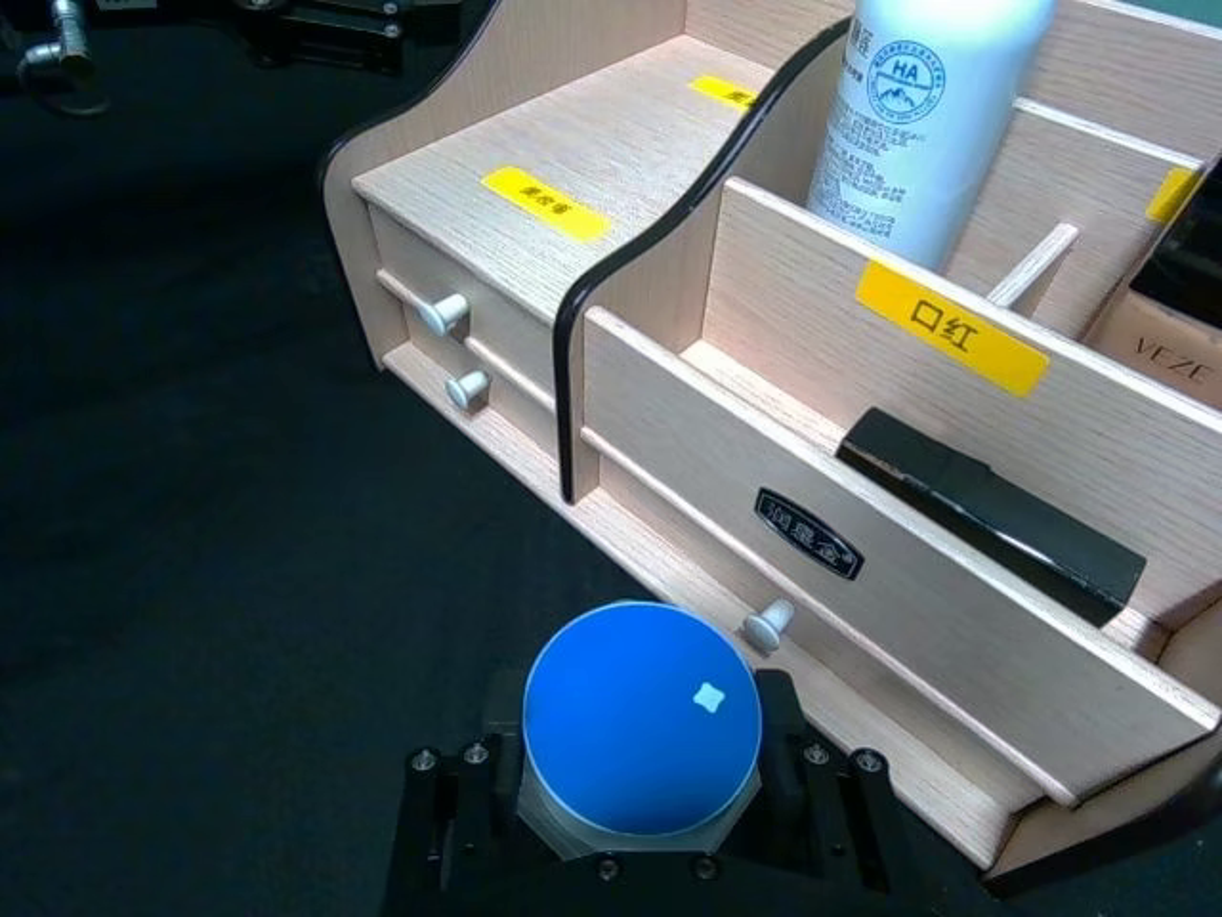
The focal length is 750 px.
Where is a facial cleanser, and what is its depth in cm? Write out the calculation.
Pixel: (927, 115)
Opposite edges: (840, 72), (999, 138)
Size in the image = √((999 − 840)² + (138 − 72)²) = 172 px
True size ≈ 4.3 cm
Depth = focal length × true size / size in the image = 750 × 4.3 / 172 = 18.8 cm
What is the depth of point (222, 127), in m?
0.435
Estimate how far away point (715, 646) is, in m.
0.155
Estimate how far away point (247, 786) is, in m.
0.208
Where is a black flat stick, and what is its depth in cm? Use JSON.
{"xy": [993, 518], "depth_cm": 18.9}
